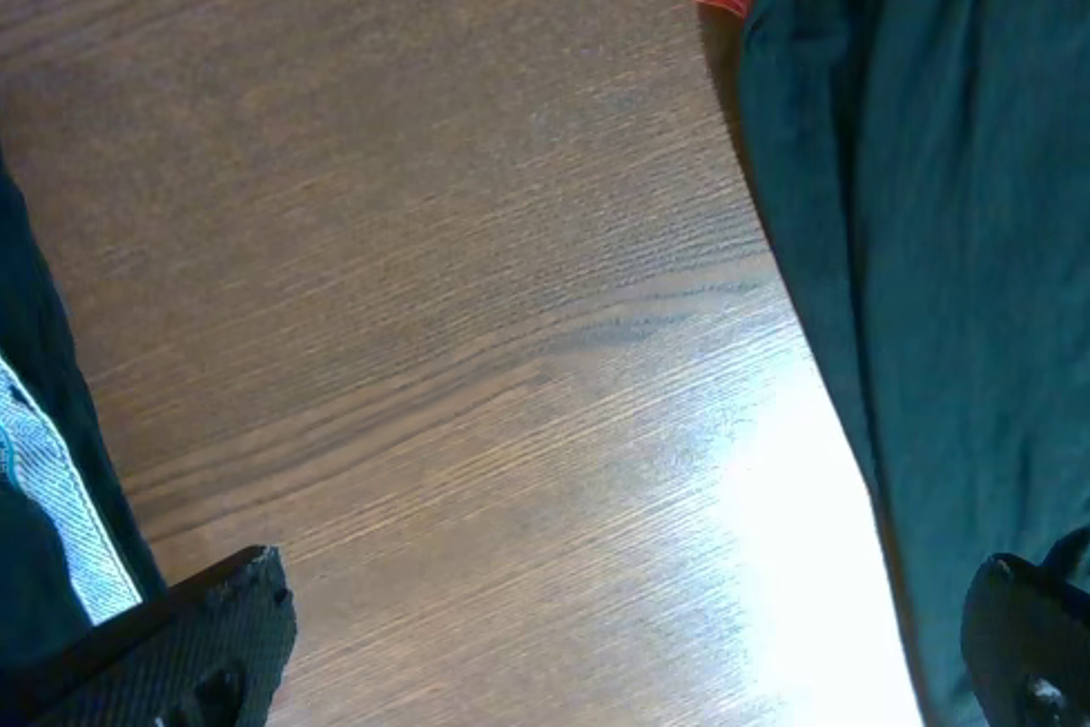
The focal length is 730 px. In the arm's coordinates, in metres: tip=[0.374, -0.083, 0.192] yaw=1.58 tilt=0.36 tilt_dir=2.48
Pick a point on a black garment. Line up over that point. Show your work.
Black garment: pixel (1086, 424)
Going straight down, the gripper lands at: (513, 339)
Gap right in the image ≈ 0.264 m
Gap up in the image ≈ -0.047 m
Image right, in the arm's axes = (cos(yaw), sin(yaw)) = (cos(1.58), sin(1.58)) = (-0.009, 1.000)
Image up, in the arm's axes = (-sin(yaw), cos(yaw)) = (-1.000, -0.009)
Move = gap right × image right + gap up × image up = 0.264 × (-0.009, 1.000) + (-0.047) × (-1.000, -0.009) = (0.045, 0.264) m
New position = tip + move = (0.374, -0.083) + (0.045, 0.264) = (0.419, 0.181) m
Distance to move = √(0.045² + 0.264²) = 0.268 m
Already lined up (within 0.02 m)? 0.268 ≥ 0.02, so no
